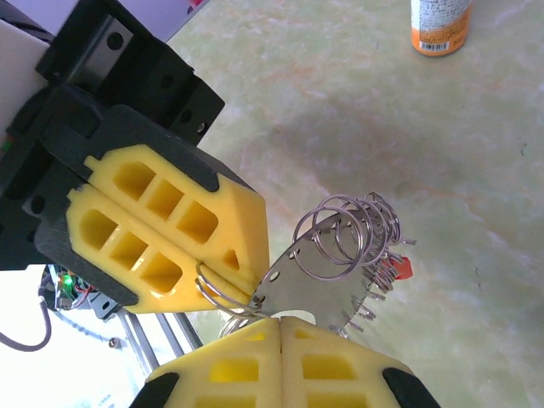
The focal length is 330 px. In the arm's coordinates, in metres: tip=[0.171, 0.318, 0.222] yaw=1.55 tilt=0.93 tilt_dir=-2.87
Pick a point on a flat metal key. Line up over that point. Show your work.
Flat metal key: at (297, 285)
Going straight down, the gripper lands at: (373, 351)
Gap right in the picture ≈ 0.003 m
Gap up in the picture ≈ 0.015 m
Picture right, in the arm's axes = (cos(yaw), sin(yaw)) = (cos(1.55), sin(1.55)) = (0.021, 1.000)
Picture up, in the arm's axes = (-sin(yaw), cos(yaw)) = (-1.000, 0.021)
Move = gap right × picture right + gap up × picture up = 0.003 × (0.021, 1.000) + 0.015 × (-1.000, 0.021) = (-0.015, 0.003) m
Target = tip + move = (0.171, 0.318) + (-0.015, 0.003) = (0.156, 0.321) m
Distance to move = √((-0.015)² + 0.003²) = 0.015 m
Lined up to begin with (within 0.02 m)? 0.015 < 0.02, so yes
